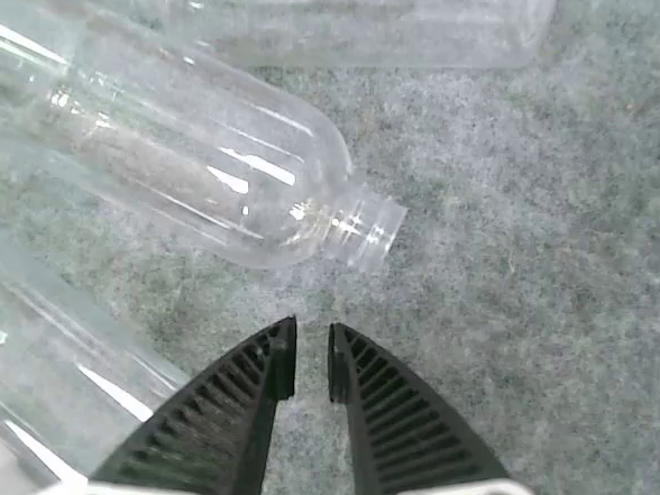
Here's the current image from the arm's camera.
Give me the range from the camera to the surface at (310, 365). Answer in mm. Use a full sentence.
The distance between the camera and the surface at (310, 365) comes out to 140 mm.

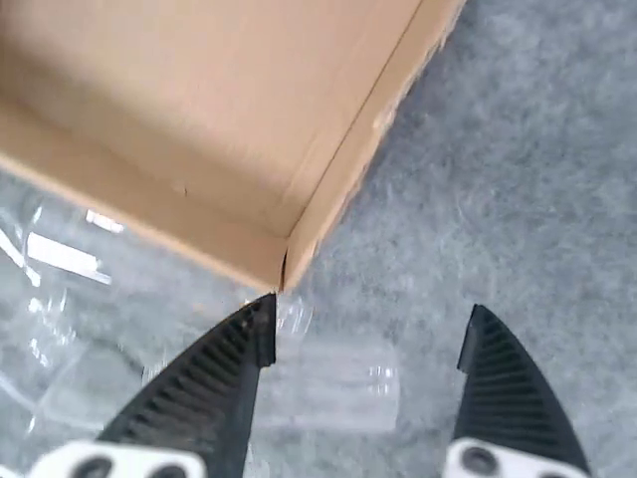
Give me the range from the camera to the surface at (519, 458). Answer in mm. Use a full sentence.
The distance between the camera and the surface at (519, 458) comes out to 76 mm.

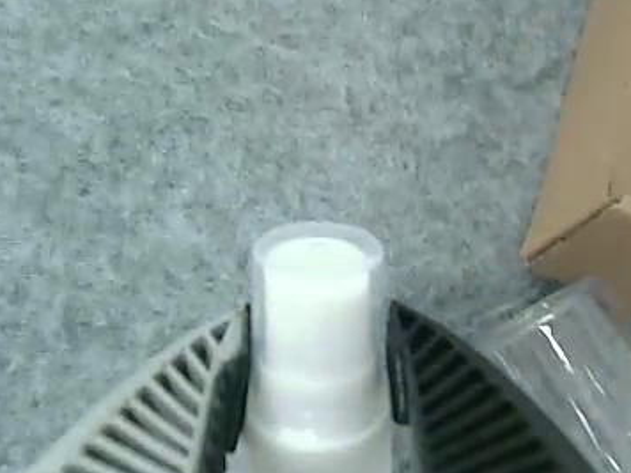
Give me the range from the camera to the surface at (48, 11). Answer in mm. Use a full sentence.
The distance between the camera and the surface at (48, 11) comes out to 250 mm.

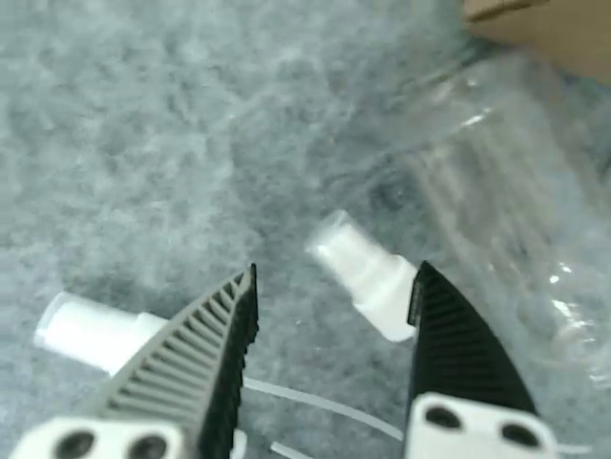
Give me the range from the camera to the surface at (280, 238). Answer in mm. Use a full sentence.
The distance between the camera and the surface at (280, 238) comes out to 139 mm.

